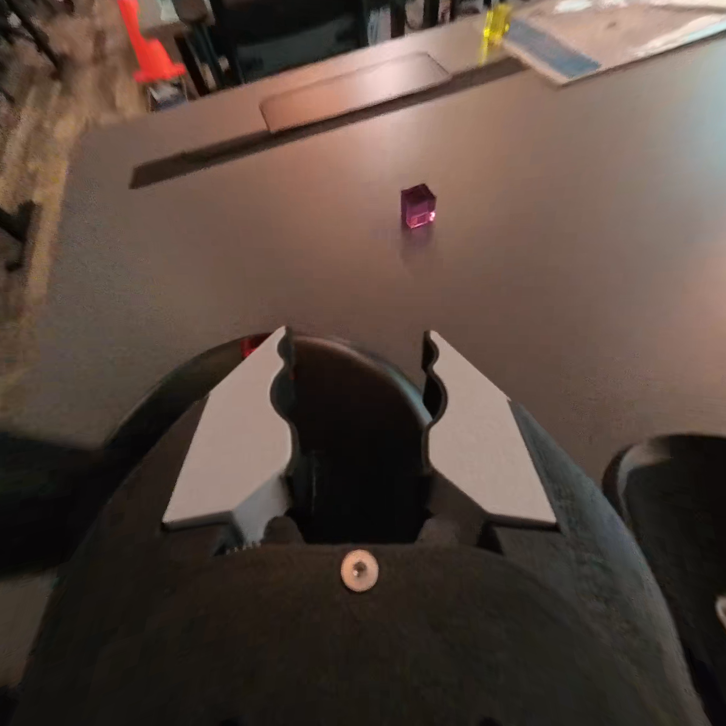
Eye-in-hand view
Out of the surface at 166,4 and the surface at 653,600, which is closer in?
The surface at 653,600 sits closer.

What's the depth of the surface at 484,66 in this frame, in centimetres?
Its depth is about 40.9 centimetres.

Using depth, how far is the surface at 166,4 from the surface at 653,600, in centimetres?
That's roughly 190.3 centimetres.

Which one is more distant from the lens: the surface at 393,241 or the surface at 240,356?
The surface at 393,241 is the farther one.

how far away is the surface at 8,472 from the camera in this shot
Answer in centimetres.
Approximately 13.8 centimetres.

I want to know how far the surface at 410,340 is from the camera. Answer in centimetres.
That's 23.8 centimetres.

So how far is the surface at 484,66 from the surface at 393,241, in centimetres?
Around 33.8 centimetres.

